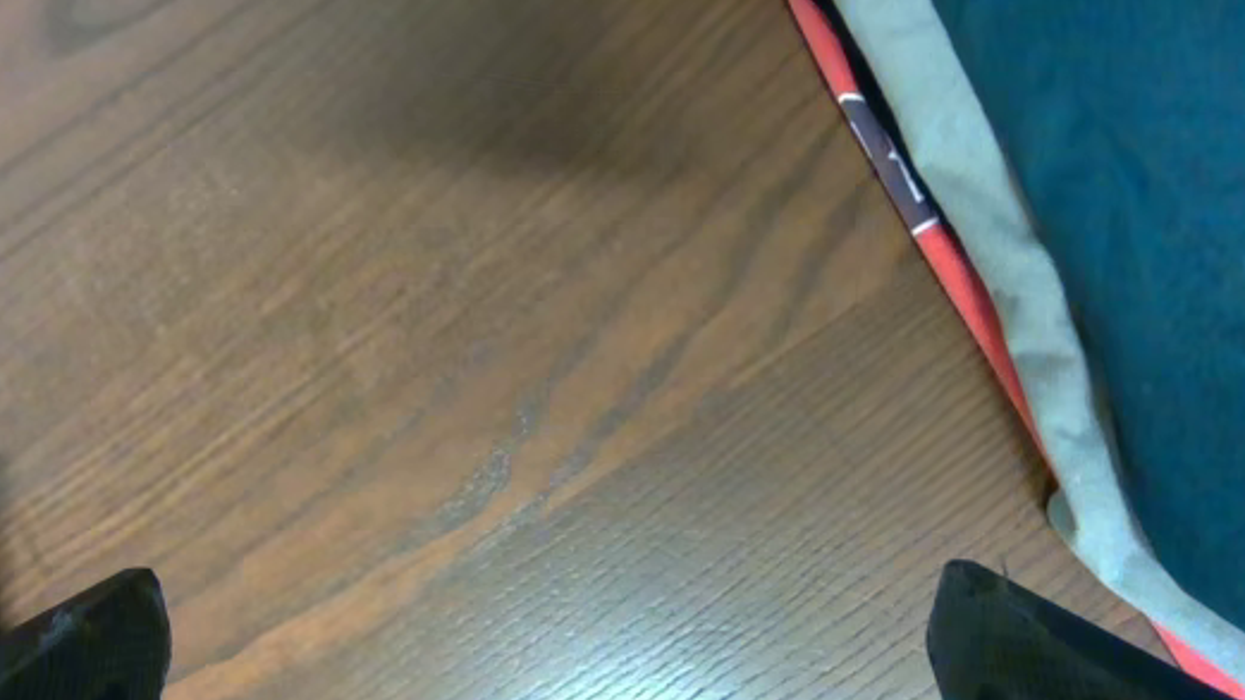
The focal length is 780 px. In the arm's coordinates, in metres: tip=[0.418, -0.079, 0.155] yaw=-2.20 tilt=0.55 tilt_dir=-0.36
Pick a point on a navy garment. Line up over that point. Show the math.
Navy garment: pixel (1131, 25)
Going straight down, the gripper lands at: (624, 498)
Offset right in the image ~ 0.129 m
Offset up in the image ~ 0.125 m
Image right, in the arm's axes = (cos(yaw), sin(yaw)) = (cos(-2.20), sin(-2.20)) = (-0.589, -0.808)
Image up, in the arm's axes = (-sin(yaw), cos(yaw)) = (0.808, -0.589)
Move = offset right * image right + offset up * image up = 0.129 * (-0.589, -0.808) + 0.125 * (0.808, -0.589) = (0.025, -0.178) m
Target = tip + move = (0.418, -0.079) + (0.025, -0.178) = (0.443, -0.257) m
Distance to move = sqrt(0.025**2 + (-0.178)**2) = 0.180 m
Already lined up (within 0.02 m)? 0.180 >= 0.02, so no
